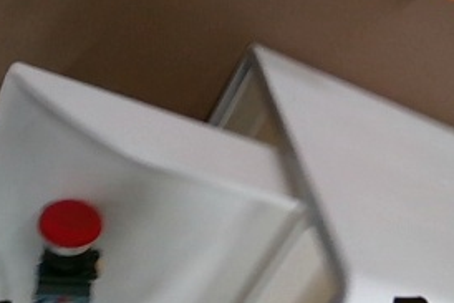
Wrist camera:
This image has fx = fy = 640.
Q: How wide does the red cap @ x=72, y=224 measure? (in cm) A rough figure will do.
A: 4
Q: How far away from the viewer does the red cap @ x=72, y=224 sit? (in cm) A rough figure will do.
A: 40
